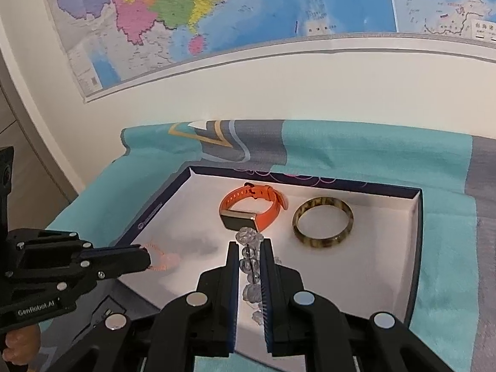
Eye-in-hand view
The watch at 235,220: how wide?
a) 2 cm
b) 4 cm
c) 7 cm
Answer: c
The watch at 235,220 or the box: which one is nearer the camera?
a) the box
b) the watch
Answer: a
